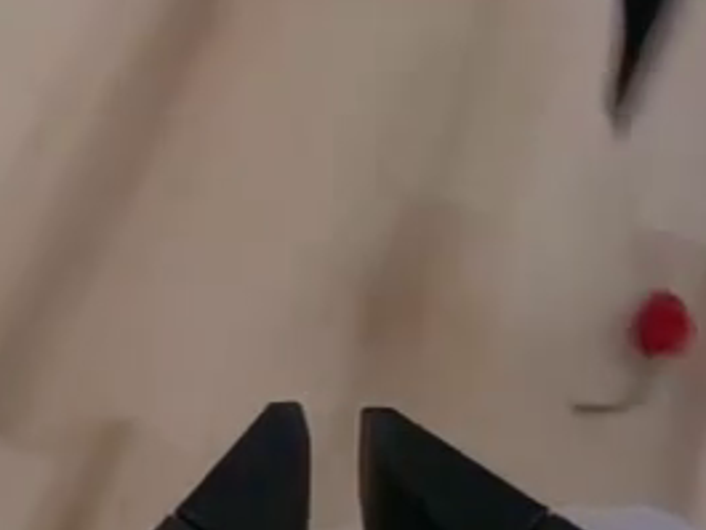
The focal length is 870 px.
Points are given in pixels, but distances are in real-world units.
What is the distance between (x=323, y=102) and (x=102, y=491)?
19.6 cm

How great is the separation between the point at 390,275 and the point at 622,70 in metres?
0.136

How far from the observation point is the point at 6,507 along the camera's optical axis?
0.309m

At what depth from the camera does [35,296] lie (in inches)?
13.51

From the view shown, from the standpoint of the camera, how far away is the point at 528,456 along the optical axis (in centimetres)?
34.0

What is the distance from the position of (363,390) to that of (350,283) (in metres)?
0.046

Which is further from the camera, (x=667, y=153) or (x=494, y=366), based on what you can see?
(x=667, y=153)

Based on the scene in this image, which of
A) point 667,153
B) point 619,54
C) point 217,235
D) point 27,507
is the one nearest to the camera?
point 619,54

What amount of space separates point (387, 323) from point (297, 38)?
0.480 feet

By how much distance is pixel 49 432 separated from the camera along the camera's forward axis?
12.67 inches

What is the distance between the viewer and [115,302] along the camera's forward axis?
1.136 feet

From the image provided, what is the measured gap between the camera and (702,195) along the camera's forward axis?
0.396 m

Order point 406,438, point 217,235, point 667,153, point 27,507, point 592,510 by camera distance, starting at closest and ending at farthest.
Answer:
point 406,438 → point 27,507 → point 592,510 → point 217,235 → point 667,153

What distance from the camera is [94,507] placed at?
12.32 inches

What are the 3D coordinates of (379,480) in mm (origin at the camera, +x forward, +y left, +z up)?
(91, -3, -23)

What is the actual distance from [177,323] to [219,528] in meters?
0.282

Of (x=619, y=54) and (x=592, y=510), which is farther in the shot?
(x=592, y=510)

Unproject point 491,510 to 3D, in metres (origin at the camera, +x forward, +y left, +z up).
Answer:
(0.076, -0.012, -0.021)

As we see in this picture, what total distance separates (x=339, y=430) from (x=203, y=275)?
85 millimetres

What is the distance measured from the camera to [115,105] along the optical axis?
38.5 cm

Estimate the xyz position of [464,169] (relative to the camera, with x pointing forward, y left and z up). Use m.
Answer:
(0.389, -0.048, 0.042)

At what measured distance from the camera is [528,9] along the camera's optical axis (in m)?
0.430

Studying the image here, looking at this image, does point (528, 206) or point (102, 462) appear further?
point (528, 206)
